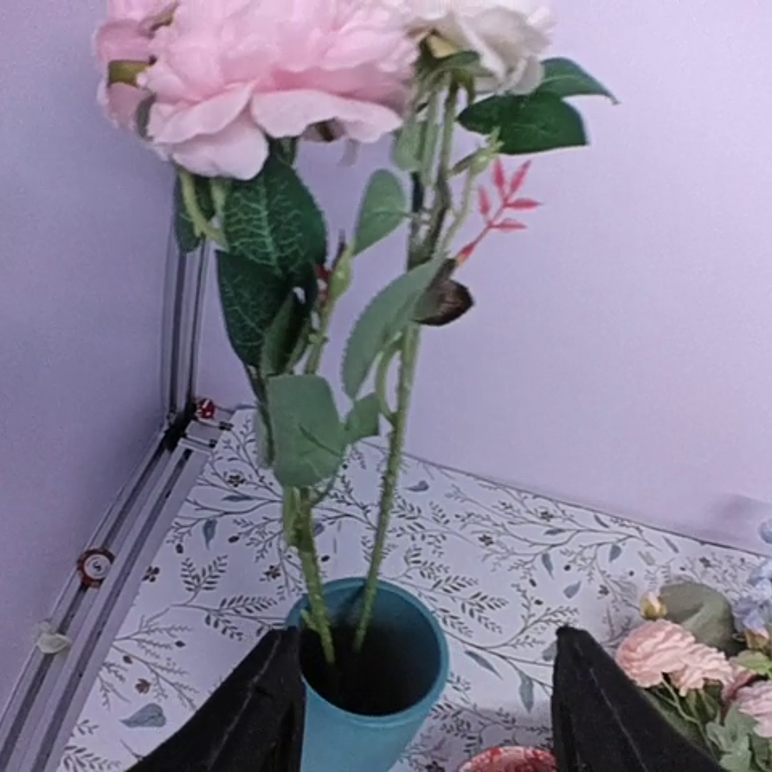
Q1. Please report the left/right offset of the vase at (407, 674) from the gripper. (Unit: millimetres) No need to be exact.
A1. 9 mm left

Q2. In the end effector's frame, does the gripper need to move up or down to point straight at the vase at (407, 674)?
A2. down

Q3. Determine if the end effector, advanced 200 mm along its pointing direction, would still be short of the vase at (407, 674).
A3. nope

